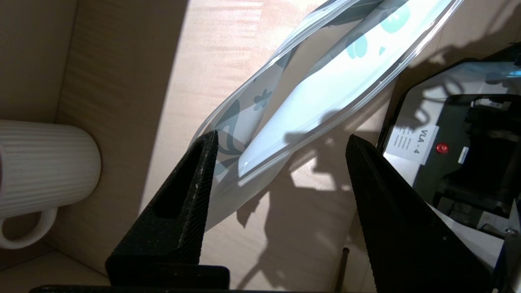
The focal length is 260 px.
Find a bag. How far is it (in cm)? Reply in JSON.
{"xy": [325, 81], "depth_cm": 13.0}
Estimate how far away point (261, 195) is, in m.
0.25
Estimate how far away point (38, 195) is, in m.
0.24
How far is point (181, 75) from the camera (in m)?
0.27
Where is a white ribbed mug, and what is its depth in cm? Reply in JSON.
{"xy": [41, 162], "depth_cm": 24.0}
